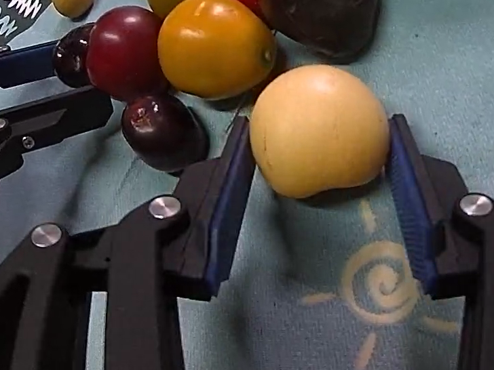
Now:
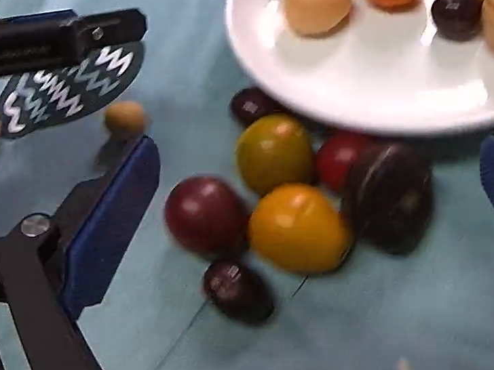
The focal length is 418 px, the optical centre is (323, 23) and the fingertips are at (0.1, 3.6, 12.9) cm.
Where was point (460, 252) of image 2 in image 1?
[423, 49]
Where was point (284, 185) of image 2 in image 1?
out of view
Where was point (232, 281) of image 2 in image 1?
[145, 116]
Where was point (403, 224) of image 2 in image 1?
[340, 6]
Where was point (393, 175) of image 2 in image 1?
out of view
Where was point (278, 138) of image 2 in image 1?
out of view
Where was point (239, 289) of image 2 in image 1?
[155, 124]
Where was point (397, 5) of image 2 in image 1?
out of view
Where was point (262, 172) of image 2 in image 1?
out of view
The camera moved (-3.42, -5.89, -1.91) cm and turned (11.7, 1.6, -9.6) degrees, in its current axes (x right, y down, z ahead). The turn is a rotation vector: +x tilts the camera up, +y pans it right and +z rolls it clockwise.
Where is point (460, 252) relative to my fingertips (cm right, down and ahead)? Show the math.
In image 1: (423, 49)
Lens distortion: too large to triangulate
Depth ≈ 15.7 cm
Right of the camera ≈ 6.1 cm
Down from the camera ≈ 10.1 cm
From the fingertips = (right, down, depth) - fingertips = (6.1, 10.1, 15.7) - (0.1, 3.6, 12.9) = (6.0, 6.5, 2.8) cm
Would closing now pinch that exact spot? no
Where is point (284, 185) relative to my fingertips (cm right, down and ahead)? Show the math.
In image 1: out of view, so can't triangulate
Depth ≈ 17.7 cm
Right of the camera ≈ -1.7 cm
Down from the camera ≈ 7.3 cm
From the fingertips = (right, down, depth) - fingertips = (-1.7, 7.3, 17.7) - (0.1, 3.6, 12.9) = (-1.8, 3.7, 4.8) cm
Would closing now pinch that exact spot? no
